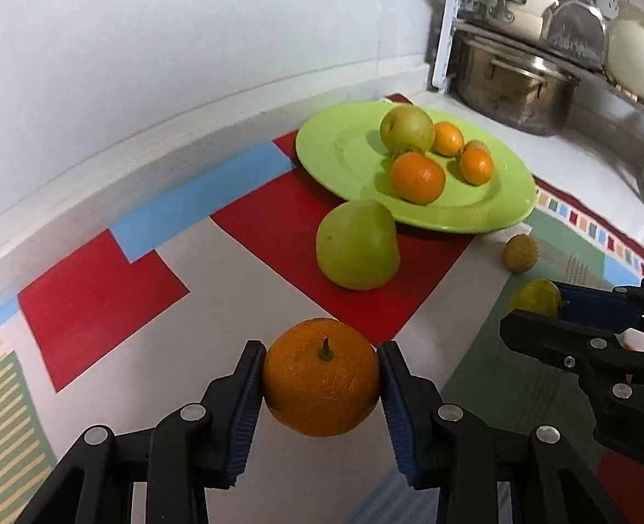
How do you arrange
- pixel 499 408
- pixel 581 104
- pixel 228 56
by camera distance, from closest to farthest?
pixel 499 408, pixel 228 56, pixel 581 104

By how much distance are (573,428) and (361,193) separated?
8.13 inches

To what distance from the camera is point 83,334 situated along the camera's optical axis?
159mm

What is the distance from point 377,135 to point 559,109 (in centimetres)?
30.7

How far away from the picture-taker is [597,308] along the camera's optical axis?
11.7cm

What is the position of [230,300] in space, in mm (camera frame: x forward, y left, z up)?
(186, 52, -22)

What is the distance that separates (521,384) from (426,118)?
0.226 meters

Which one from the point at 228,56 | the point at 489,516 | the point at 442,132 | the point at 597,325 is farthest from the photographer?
the point at 442,132

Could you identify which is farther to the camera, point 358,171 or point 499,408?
point 358,171

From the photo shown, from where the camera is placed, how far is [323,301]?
18.9 cm

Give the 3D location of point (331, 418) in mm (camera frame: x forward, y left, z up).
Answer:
(94, -3, -47)

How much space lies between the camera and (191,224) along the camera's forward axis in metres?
0.226

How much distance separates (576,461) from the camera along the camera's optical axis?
5.0 cm

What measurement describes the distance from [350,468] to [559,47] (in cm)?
50.8

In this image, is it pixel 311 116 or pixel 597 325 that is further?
pixel 311 116

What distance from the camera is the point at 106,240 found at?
7.88 inches

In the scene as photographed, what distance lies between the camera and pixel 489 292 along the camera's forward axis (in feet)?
0.643

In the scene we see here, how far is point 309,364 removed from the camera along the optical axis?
0.097 metres

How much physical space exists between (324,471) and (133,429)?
0.305ft

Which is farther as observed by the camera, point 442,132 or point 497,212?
point 442,132

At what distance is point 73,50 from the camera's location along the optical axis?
0.133 m

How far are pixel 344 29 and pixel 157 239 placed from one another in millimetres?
283

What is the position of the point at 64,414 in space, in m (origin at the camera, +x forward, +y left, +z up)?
(0.126, 0.137, -0.081)
